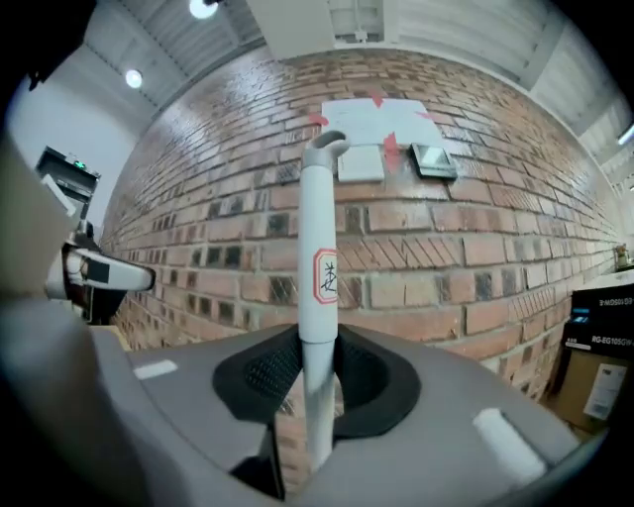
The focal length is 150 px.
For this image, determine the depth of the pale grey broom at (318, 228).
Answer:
9.2 centimetres
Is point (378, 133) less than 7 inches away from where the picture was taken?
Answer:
no
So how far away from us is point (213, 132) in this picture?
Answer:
44.7 centimetres
